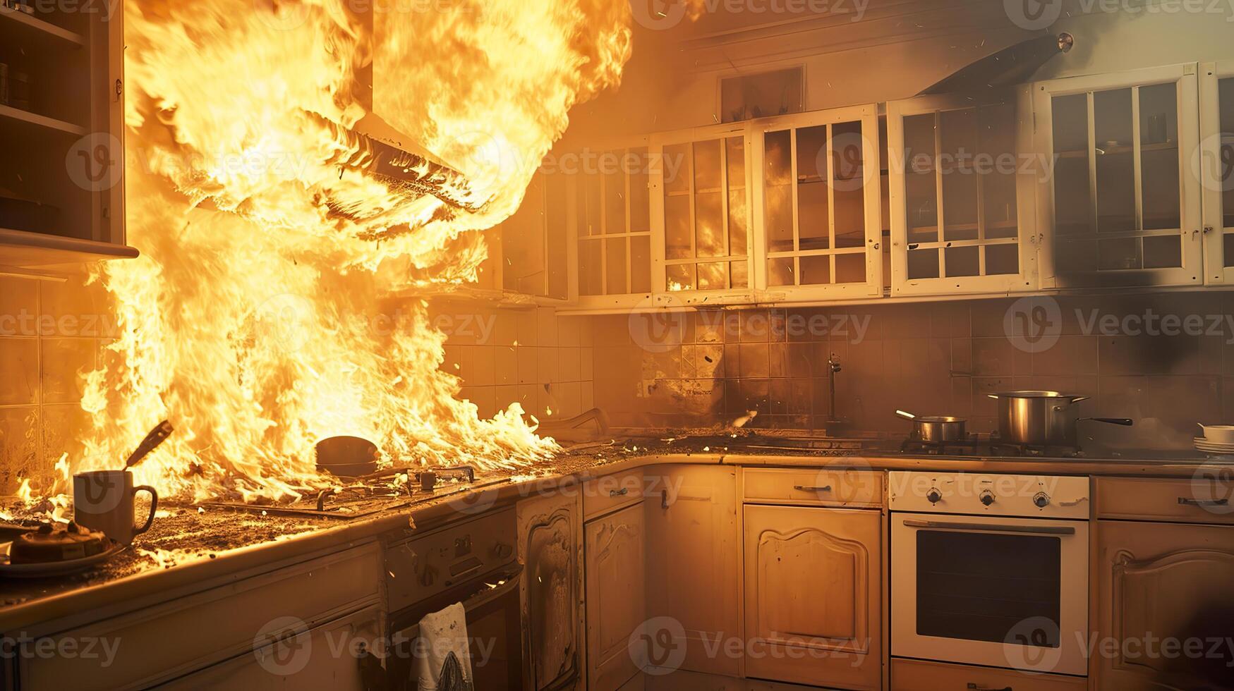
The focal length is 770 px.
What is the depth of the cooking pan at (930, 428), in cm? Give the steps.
Edge pixels: (895, 414), (966, 423)
True size ≈ 31.2 cm
Apparent size = √((966 - 895)² + (423 - 414)²) = 72 px
Distance from the camera = focal length · true size / apparent size = 770 · 31.2 / 72 = 333.7 cm
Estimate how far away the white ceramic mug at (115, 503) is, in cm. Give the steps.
Edge pixels: (73, 507), (157, 507)
True size ≈ 16.6 cm
Apparent size = 157 - 73 = 84 px
Distance from the camera = focal length · true size / apparent size = 770 · 16.6 / 84 = 152.2 cm
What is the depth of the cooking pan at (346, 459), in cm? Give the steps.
Edge pixels: (315, 456), (378, 456)
True size ≈ 20.2 cm
Apparent size = 378 - 315 = 63 px
Distance from the camera = focal length · true size / apparent size = 770 · 20.2 / 63 = 246.9 cm
